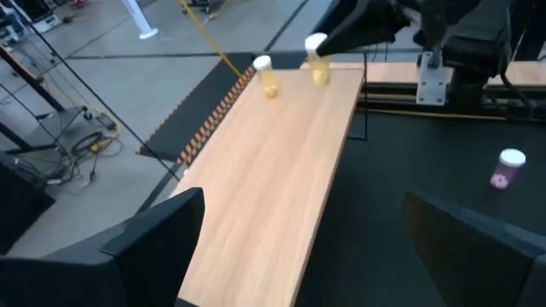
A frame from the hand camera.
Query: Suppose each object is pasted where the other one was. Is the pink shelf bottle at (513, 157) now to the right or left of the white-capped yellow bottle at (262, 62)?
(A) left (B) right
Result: A
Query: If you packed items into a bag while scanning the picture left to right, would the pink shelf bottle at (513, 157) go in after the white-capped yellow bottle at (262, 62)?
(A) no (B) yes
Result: B
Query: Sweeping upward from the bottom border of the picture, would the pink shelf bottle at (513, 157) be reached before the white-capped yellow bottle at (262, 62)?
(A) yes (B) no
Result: A
